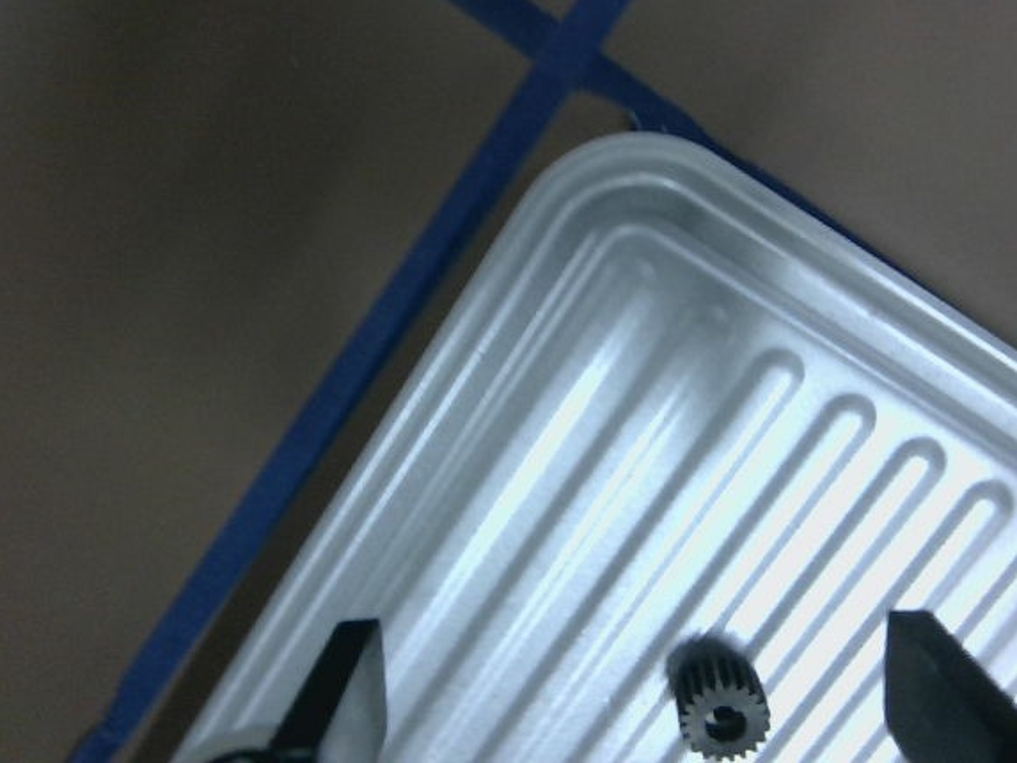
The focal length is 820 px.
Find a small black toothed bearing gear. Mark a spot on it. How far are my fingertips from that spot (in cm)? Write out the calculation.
Where the fingertips would meet: at (628, 636), depth ≈ 16.0 cm
Small black toothed bearing gear: at (719, 700), depth ≈ 19.0 cm
Ahead = object depth - fingertip depth = 19.0 - 16.0 = 3.0 cm
Right of the fingertips ≈ 2.3 cm
Down from the fingertips ≈ 2.6 cm
Straight-line distance = √(ahead² + right² + down²) = √(3.0² + 2.3² + 2.6²) = 4.6 cm
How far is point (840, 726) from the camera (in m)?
0.200
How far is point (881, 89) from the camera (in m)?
0.176
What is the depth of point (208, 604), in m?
0.197
